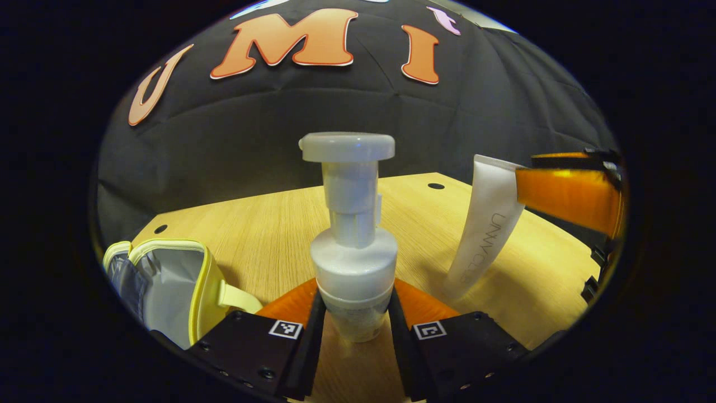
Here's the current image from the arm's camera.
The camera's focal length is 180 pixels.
In this picture, how far from the camera is the surface at (362, 318) in inches?
Approximately 3.8 inches
Do you have the table in sight? (yes/no)
Yes
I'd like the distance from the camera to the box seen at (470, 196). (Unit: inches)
I can't spot any box.
Let me know the depth of the surface at (488, 118). (Unit: inches)
Approximately 24.4 inches
